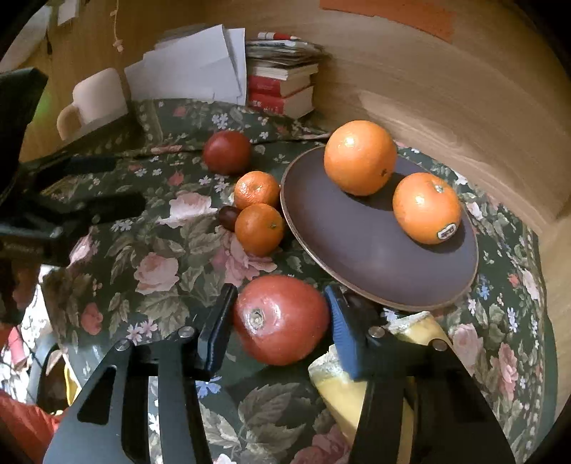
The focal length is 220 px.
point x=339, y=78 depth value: 0.285 meters.
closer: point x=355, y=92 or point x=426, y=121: Point x=426, y=121.
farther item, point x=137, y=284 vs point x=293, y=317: Point x=137, y=284.
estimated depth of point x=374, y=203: 0.191 meters.
